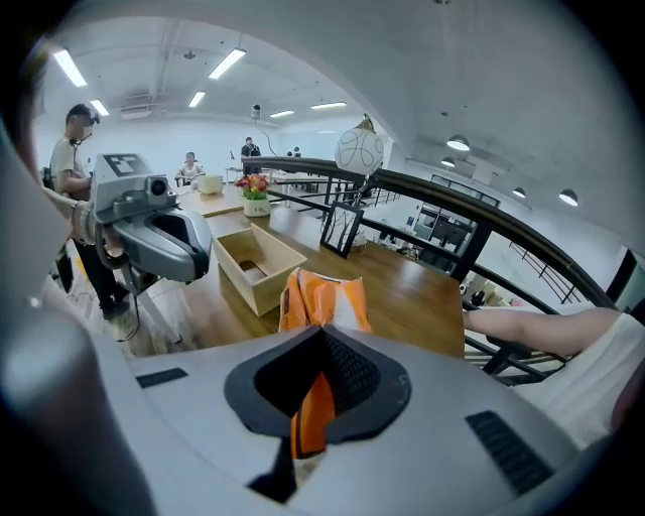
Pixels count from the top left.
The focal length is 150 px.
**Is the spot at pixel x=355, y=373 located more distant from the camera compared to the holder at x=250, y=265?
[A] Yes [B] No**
B

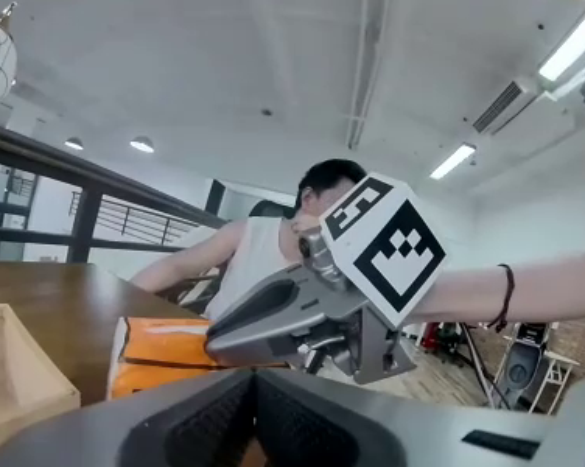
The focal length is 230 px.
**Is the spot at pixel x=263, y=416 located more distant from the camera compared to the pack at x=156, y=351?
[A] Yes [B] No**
B

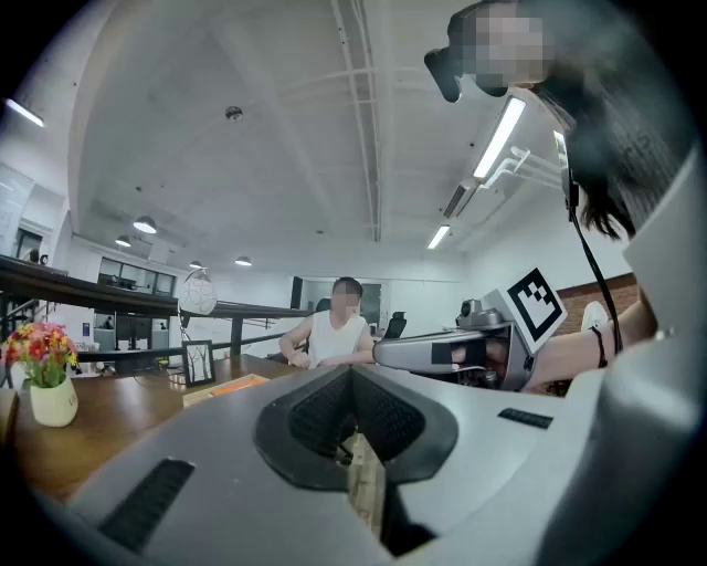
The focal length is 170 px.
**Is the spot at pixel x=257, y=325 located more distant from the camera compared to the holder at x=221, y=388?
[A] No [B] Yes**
B

